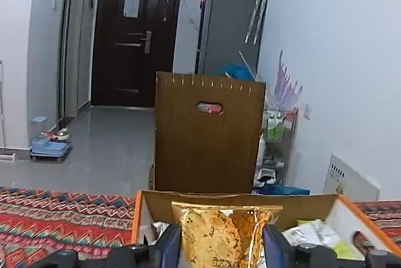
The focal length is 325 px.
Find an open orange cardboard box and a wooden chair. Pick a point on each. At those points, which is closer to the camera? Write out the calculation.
Open orange cardboard box: pixel (345, 211), depth ≈ 49.2 cm
Wooden chair: pixel (209, 129), depth ≈ 114.9 cm
Comparison: 49.2 < 114.9
Closer to the camera: open orange cardboard box
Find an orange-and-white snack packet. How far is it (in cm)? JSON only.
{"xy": [224, 254], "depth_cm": 12.8}
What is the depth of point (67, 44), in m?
3.339
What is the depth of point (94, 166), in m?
2.498
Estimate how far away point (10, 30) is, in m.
2.045
